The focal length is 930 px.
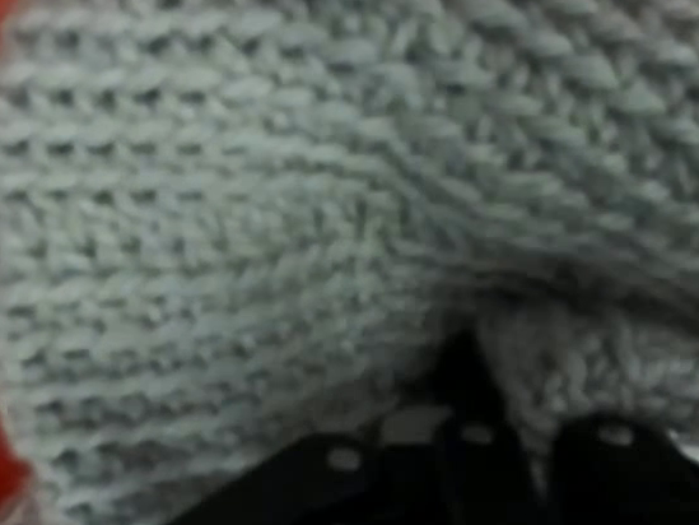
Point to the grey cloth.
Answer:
(195, 199)

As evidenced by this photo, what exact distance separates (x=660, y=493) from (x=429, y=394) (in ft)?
0.175

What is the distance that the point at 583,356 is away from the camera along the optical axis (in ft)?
0.455

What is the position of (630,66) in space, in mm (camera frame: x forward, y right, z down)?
(127, 38, -26)

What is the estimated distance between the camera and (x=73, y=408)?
0.144 m

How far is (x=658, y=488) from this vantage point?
113 mm

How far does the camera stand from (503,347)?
0.475ft

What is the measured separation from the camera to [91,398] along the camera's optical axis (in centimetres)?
14.4

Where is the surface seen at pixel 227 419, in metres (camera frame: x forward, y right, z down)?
(0.147, -0.020, 0.025)

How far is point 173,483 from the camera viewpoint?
147mm

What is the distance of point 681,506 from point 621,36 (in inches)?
2.41

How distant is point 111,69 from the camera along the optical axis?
0.431 ft

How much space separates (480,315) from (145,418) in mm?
56

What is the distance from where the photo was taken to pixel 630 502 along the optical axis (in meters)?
0.108
